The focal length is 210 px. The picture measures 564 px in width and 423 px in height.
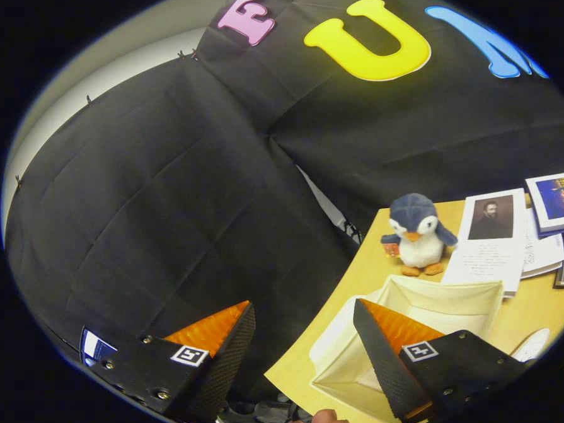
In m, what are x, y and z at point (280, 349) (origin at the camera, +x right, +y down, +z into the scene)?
(-0.031, 0.779, 0.809)

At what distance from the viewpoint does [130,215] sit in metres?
0.683

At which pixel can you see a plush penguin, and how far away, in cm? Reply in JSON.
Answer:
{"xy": [418, 233], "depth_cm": 32.7}

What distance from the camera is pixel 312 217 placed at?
0.968 meters

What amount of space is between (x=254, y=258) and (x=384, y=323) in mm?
801

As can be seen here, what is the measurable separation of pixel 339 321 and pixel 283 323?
0.503 m

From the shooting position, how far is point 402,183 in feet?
2.154

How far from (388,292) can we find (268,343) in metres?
0.807

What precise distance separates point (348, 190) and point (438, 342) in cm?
89.3

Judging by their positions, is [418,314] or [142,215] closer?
[418,314]

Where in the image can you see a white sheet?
(489, 241)

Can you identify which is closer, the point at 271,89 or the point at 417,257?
the point at 417,257

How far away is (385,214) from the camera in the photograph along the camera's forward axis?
0.718 meters

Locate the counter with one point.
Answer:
(530, 311)

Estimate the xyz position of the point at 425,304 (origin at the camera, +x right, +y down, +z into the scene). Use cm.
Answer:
(26.2, 19.6, 27.9)

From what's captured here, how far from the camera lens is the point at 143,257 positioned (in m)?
0.678

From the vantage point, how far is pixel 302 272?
36.39 inches

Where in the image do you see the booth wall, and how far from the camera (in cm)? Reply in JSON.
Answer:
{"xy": [158, 195], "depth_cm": 74.5}

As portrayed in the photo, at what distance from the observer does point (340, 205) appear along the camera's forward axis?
40.04 inches

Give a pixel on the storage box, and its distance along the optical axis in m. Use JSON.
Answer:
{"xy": [436, 302], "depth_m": 0.245}

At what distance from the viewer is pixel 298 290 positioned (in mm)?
902

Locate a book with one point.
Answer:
(562, 202)

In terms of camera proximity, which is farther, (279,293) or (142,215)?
(279,293)
